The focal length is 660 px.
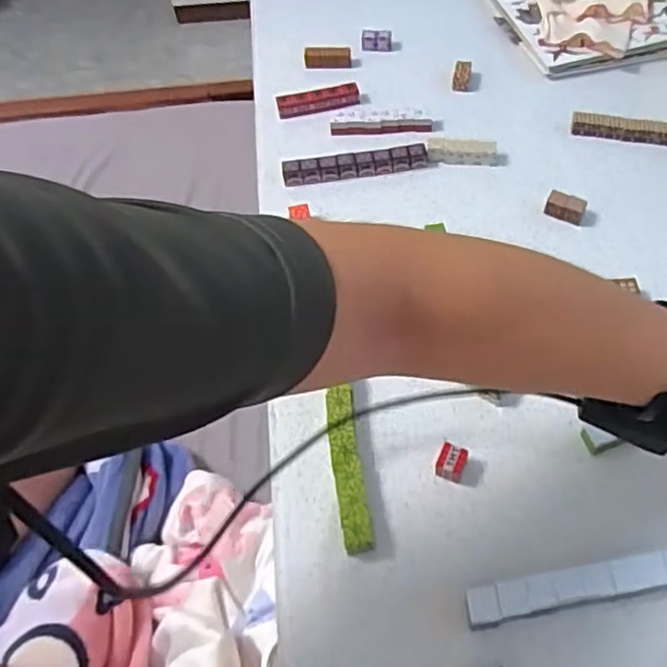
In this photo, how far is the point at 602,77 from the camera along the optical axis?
82.9cm

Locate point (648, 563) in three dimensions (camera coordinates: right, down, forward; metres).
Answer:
(0.226, 0.162, 0.479)

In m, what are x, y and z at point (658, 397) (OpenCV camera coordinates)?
(0.203, 0.041, 0.401)

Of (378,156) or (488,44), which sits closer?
(378,156)

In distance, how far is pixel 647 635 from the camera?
0.475 m

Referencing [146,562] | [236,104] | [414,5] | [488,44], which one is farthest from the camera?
[236,104]

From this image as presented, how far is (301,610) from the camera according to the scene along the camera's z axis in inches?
20.35

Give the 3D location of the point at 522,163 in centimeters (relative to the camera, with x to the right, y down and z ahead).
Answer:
(22.9, -20.5, 76.0)

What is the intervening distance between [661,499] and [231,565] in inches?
16.48

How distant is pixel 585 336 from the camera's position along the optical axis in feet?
1.172

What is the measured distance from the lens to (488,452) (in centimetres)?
56.1

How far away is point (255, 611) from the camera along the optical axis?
711mm

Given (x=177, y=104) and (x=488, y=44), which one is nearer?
(x=488, y=44)

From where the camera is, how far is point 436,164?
0.766 metres

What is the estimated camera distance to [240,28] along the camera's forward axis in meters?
2.484

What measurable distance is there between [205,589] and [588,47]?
790mm

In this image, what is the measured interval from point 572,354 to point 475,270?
0.074m

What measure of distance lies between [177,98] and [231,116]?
12.4 centimetres

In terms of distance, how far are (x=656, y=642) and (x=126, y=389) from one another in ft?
1.321

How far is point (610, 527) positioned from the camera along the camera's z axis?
0.512 metres

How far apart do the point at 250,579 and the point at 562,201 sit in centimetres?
49.9

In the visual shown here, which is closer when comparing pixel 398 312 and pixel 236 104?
pixel 398 312

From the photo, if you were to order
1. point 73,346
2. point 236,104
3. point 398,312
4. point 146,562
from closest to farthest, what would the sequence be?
point 73,346
point 398,312
point 146,562
point 236,104
